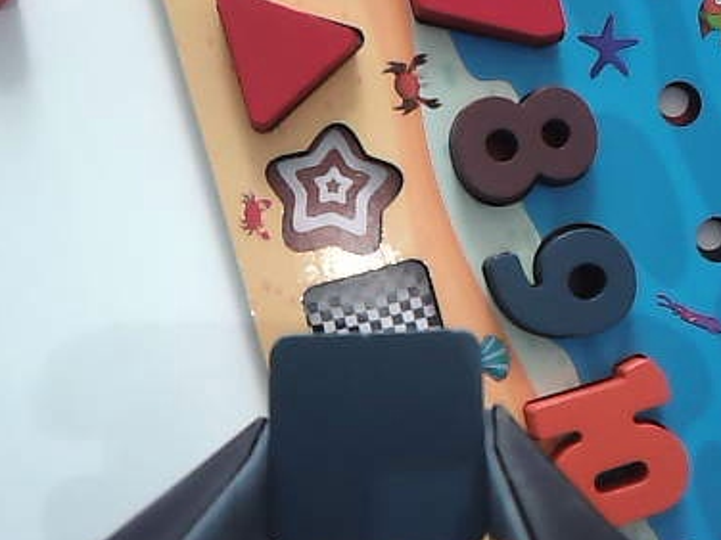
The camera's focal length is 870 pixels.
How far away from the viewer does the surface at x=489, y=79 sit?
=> 8.4 inches
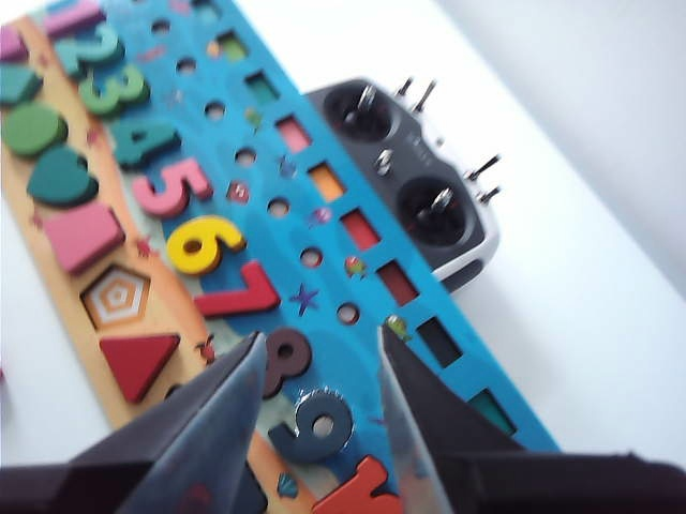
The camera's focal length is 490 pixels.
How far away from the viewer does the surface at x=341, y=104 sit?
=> 12.1 inches
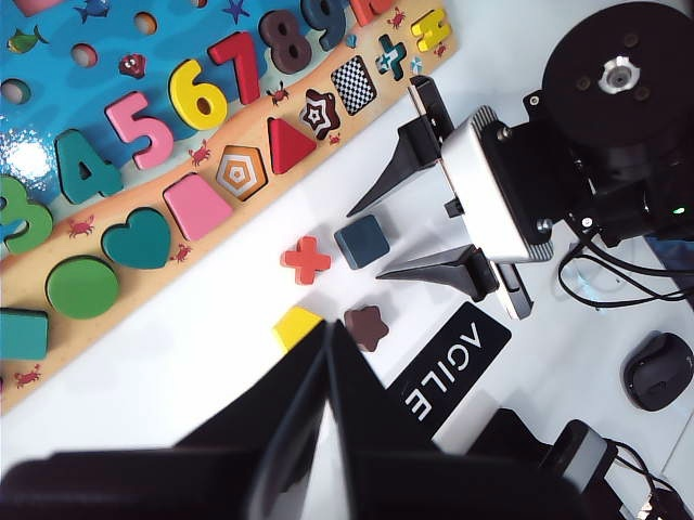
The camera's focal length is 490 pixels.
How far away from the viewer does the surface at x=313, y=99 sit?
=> 12.8 inches
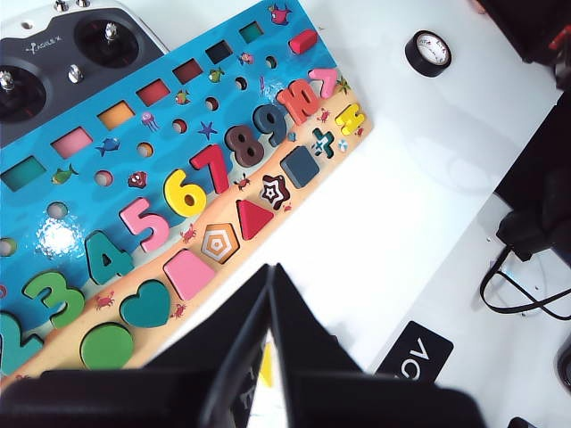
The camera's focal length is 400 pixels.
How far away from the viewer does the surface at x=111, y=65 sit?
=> 12.5 inches
